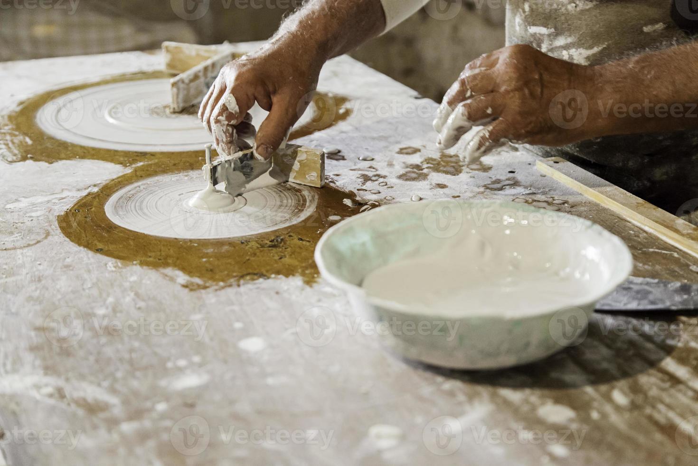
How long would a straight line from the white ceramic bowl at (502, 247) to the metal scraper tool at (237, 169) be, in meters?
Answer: 0.316
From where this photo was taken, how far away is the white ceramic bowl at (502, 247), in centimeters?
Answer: 80.5
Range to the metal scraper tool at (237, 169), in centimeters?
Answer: 99.7
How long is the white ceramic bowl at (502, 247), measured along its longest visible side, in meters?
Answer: 0.235
